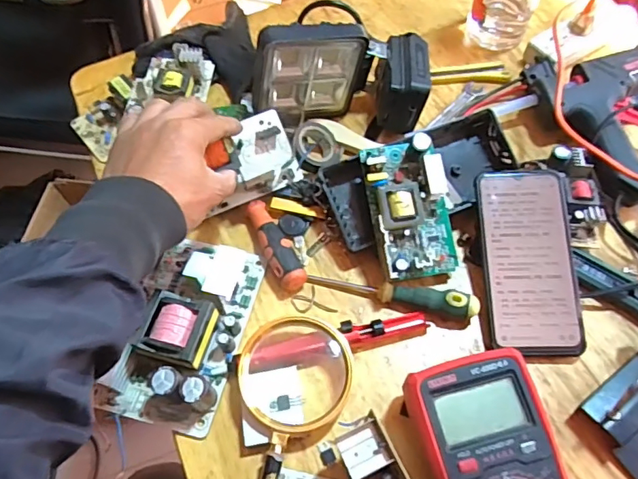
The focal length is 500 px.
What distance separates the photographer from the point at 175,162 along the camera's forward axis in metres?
0.373

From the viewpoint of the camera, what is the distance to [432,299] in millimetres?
432

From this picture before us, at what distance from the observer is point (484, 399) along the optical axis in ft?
1.193

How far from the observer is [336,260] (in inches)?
18.76

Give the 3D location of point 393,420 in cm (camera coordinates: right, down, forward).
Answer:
(6.0, 14.5, 40.3)

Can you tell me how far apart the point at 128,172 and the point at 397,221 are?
22.0cm

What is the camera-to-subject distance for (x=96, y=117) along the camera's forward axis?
0.567 m

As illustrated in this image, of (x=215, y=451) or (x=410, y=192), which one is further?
(x=410, y=192)

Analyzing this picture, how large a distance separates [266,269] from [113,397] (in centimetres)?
16.8

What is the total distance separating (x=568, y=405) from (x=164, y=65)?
51.6 centimetres

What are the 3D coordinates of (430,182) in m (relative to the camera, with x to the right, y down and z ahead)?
(0.097, -0.050, 0.439)

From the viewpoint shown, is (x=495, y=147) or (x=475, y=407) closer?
(x=475, y=407)

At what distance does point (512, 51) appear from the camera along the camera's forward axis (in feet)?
1.968

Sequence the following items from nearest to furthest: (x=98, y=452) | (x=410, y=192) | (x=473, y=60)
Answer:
(x=410, y=192) < (x=473, y=60) < (x=98, y=452)

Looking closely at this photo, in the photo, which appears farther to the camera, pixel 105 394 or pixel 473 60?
pixel 473 60

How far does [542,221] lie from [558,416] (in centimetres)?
16.3

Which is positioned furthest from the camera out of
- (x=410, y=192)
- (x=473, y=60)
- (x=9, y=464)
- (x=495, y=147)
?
(x=473, y=60)

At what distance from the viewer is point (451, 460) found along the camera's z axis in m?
0.345

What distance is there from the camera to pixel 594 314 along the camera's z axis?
44.8 cm

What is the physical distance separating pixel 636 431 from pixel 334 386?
0.756 ft

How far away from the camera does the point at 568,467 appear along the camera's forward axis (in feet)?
1.265

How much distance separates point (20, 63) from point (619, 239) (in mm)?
917

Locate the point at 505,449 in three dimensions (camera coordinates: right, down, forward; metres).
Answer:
(0.129, 0.146, 0.349)
